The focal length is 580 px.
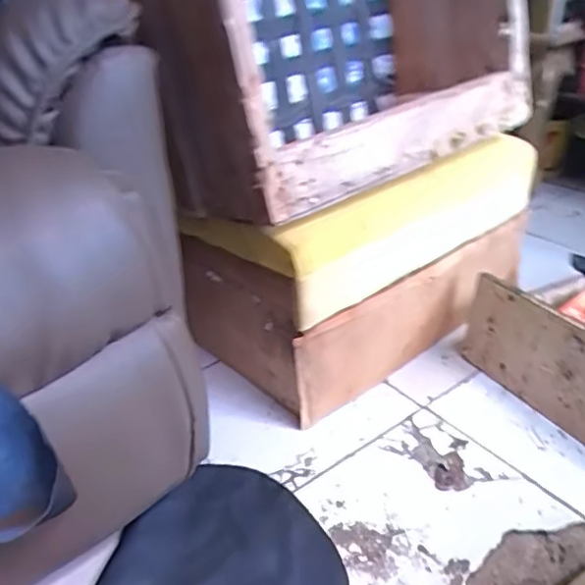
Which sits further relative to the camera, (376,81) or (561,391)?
(376,81)

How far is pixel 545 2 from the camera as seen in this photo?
125.6 centimetres

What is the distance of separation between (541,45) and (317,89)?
2.004 feet

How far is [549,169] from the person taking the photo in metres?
1.477

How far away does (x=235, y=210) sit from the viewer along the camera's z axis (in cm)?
80.3

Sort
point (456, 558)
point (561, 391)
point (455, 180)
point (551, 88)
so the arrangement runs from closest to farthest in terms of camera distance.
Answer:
point (456, 558), point (561, 391), point (455, 180), point (551, 88)

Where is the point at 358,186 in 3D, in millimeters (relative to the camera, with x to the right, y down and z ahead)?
(84, -135, 741)

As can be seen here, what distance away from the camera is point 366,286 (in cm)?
77.8

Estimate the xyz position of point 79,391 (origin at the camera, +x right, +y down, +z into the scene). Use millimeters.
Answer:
(-191, 88, 522)

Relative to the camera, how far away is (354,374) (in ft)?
2.707

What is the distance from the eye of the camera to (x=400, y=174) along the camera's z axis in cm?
78.1

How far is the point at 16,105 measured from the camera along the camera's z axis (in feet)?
1.681

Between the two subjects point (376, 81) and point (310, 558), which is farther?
point (376, 81)

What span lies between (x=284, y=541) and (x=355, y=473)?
0.133 metres

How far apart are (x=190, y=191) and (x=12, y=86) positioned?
30.3cm

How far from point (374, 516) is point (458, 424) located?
19.9 centimetres

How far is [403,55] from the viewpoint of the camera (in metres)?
1.015

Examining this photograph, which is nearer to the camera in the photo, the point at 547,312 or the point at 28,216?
the point at 28,216

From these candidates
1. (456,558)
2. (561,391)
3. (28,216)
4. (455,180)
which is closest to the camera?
(28,216)

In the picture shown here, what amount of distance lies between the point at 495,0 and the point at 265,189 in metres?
0.607

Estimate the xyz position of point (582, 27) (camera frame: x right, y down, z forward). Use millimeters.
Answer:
(690, -630, 1390)

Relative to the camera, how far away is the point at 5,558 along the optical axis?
20.64 inches

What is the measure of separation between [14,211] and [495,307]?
65.2 centimetres
